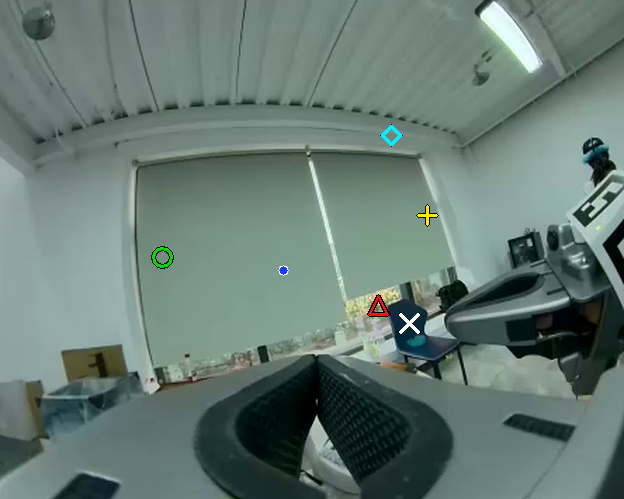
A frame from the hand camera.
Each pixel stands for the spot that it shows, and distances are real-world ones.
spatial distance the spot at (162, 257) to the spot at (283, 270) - 3.8 feet
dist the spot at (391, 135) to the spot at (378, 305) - 7.9 feet
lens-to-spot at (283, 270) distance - 6.8 feet
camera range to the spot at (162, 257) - 5.7 feet
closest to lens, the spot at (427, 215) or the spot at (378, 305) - the spot at (378, 305)
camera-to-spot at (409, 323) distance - 6.6 feet
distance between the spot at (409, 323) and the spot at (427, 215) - 5.7 feet
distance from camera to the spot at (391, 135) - 9.1 feet
